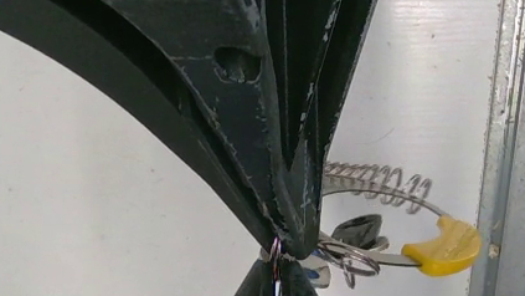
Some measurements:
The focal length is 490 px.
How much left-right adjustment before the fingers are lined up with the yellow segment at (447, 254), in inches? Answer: 2.3 in right
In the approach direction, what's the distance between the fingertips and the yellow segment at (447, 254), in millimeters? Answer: 15 mm
